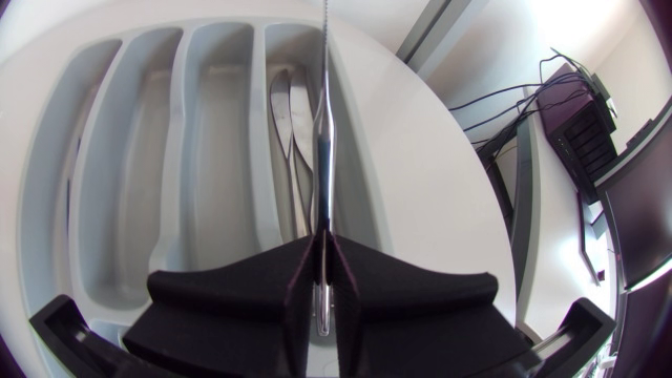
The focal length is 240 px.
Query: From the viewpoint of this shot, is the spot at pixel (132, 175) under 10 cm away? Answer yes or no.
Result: No
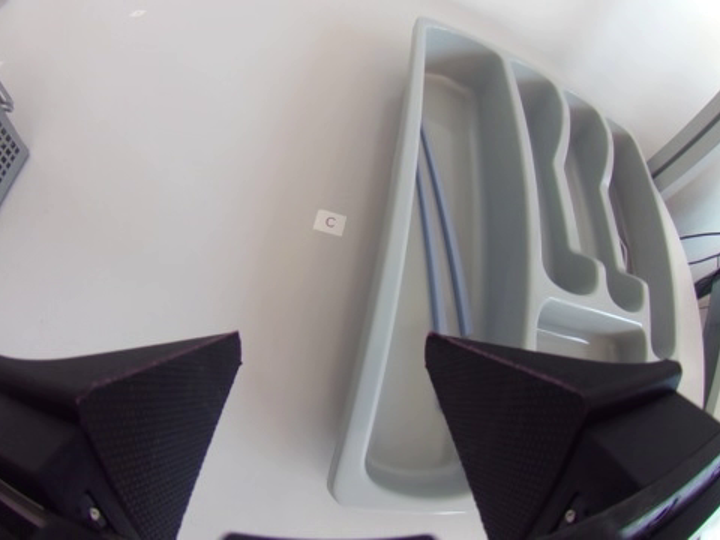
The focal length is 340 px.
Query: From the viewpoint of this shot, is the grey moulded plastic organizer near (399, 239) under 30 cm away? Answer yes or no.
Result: Yes
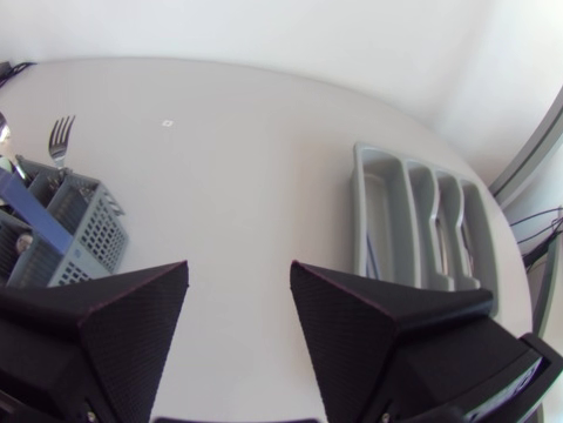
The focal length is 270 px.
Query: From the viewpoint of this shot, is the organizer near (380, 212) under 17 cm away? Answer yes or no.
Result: No
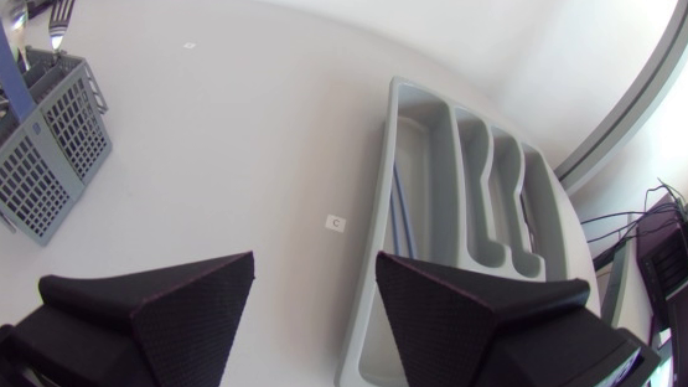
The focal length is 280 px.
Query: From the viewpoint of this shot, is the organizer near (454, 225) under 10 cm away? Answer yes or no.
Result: No
